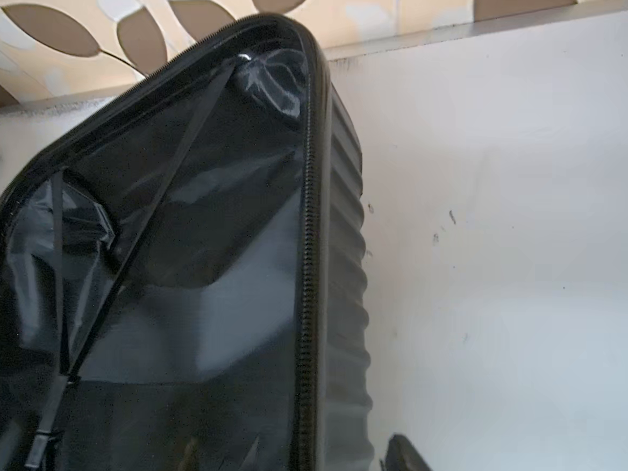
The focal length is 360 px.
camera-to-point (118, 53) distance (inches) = 18
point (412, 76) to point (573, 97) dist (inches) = 6
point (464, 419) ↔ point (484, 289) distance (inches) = 4
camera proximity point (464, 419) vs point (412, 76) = point (464, 419)
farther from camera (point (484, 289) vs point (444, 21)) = point (444, 21)
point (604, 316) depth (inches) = 11
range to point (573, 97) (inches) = 14
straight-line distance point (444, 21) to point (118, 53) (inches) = 16
